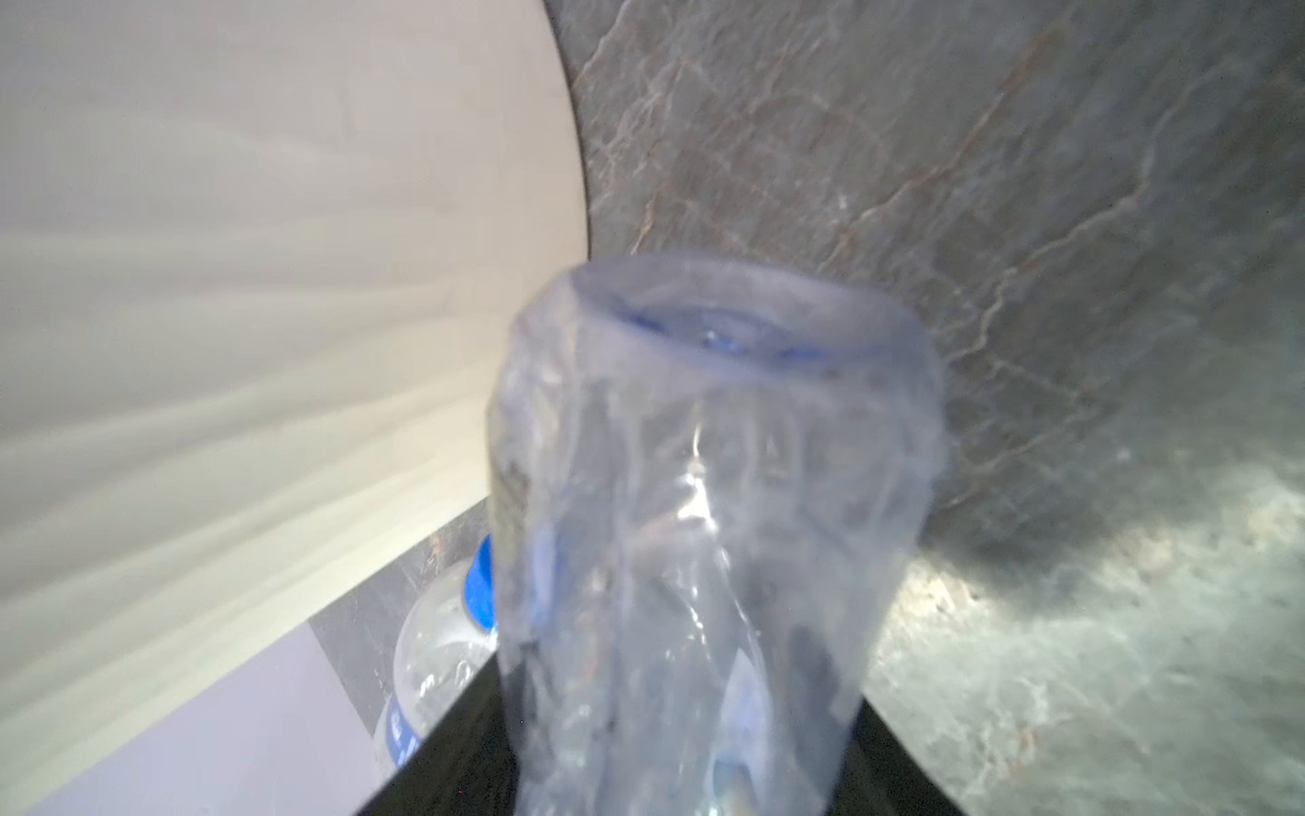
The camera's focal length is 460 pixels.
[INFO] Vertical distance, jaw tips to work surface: 44 millimeters
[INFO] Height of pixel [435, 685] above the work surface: 51 millimeters
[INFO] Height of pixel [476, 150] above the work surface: 35 millimeters
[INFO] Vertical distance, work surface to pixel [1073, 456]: 0 millimeters
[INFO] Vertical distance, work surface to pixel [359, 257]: 63 millimeters
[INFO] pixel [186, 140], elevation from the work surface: 80 millimeters
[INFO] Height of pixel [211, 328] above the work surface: 84 millimeters
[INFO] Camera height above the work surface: 100 millimeters
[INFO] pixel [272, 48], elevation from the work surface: 67 millimeters
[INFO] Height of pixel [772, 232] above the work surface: 0 millimeters
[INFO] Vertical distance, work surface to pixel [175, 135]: 81 millimeters
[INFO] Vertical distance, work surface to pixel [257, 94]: 71 millimeters
